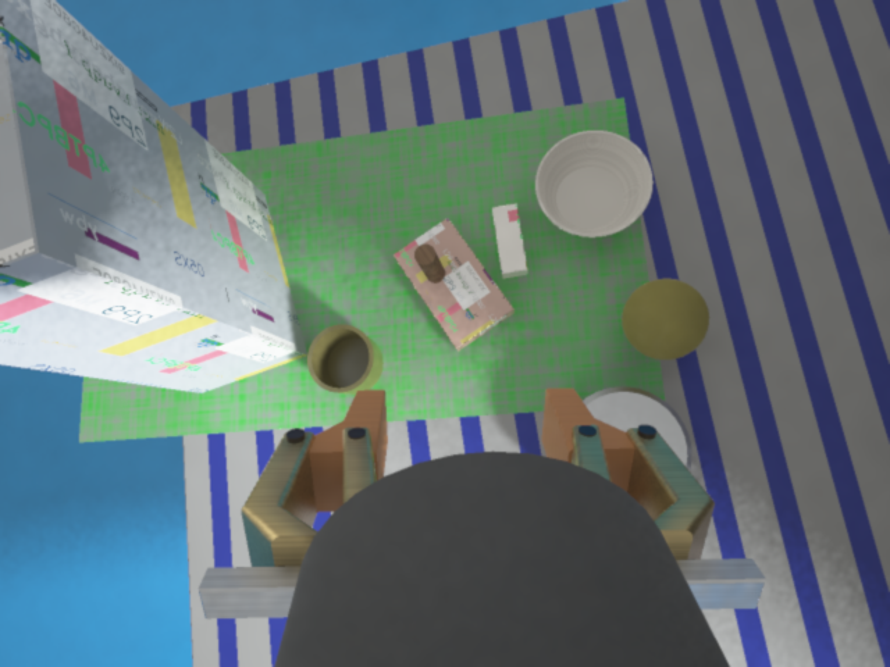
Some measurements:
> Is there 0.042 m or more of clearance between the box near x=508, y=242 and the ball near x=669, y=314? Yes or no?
Yes
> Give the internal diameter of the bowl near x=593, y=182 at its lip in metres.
0.081
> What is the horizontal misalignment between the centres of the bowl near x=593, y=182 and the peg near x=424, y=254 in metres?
0.135
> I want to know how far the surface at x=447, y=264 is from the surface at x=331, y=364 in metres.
0.122
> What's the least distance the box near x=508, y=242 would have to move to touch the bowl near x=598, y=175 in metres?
0.020
